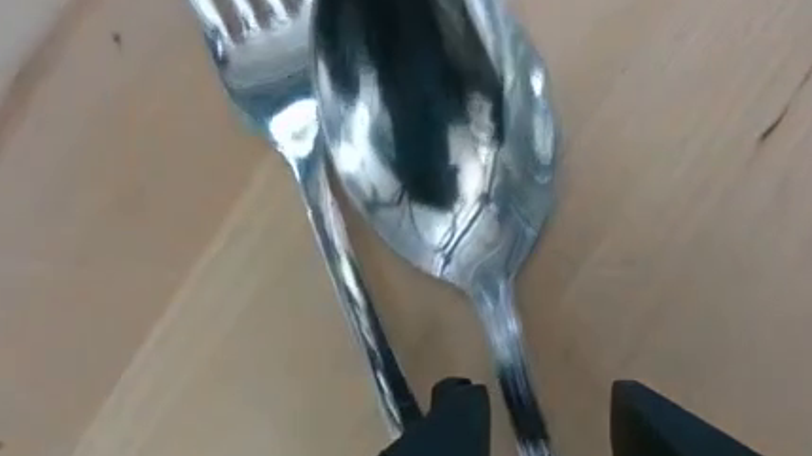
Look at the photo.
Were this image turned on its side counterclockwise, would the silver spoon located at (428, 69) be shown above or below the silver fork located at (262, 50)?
Above
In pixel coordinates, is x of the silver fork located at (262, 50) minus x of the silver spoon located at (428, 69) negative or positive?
Negative
